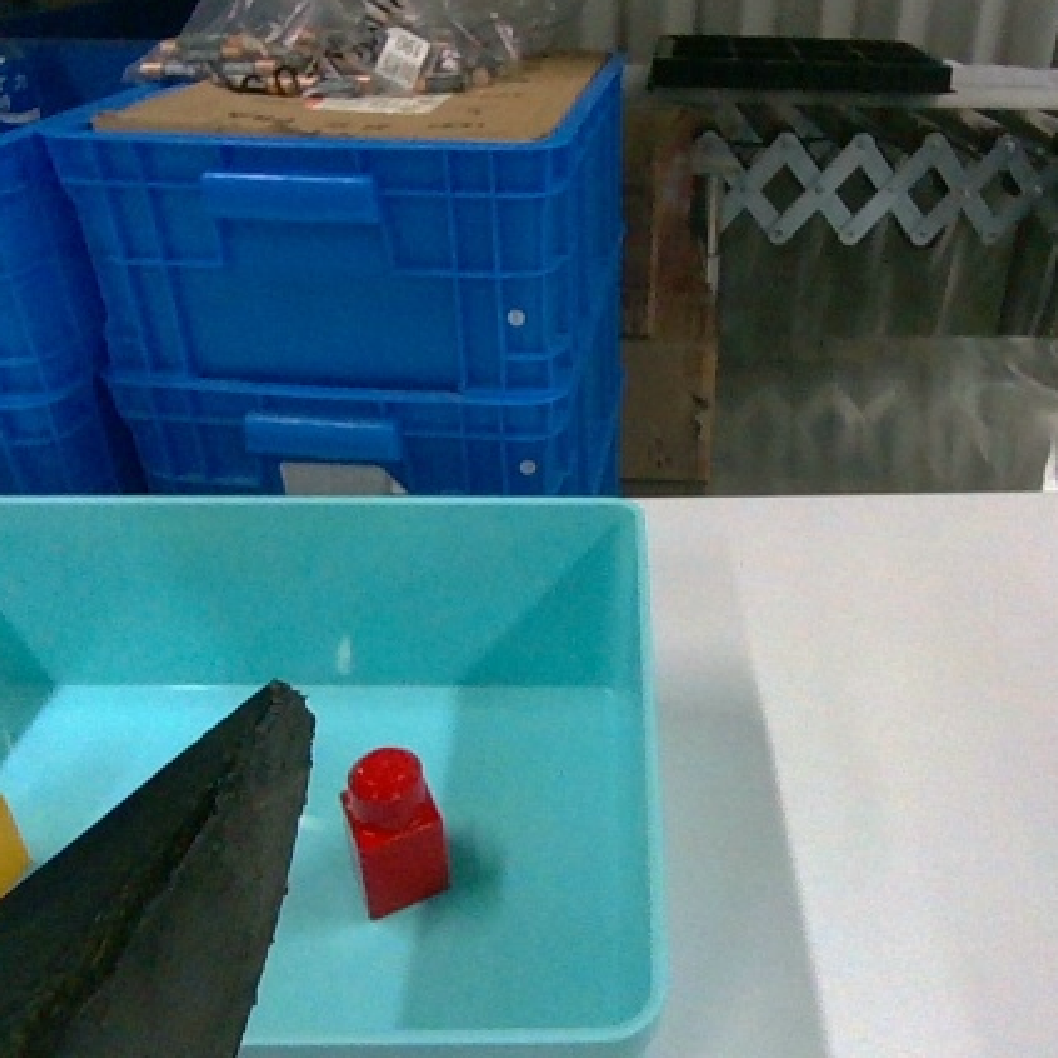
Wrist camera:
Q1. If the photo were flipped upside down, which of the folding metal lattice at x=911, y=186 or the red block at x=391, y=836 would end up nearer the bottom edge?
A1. the folding metal lattice

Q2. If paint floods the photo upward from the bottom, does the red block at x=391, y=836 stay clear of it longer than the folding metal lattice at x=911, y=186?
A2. no

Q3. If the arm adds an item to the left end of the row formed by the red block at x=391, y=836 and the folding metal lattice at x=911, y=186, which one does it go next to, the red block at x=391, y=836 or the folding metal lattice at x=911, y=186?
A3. the red block

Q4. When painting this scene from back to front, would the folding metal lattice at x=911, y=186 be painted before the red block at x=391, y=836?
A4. yes

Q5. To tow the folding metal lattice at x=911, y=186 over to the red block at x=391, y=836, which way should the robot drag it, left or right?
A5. left

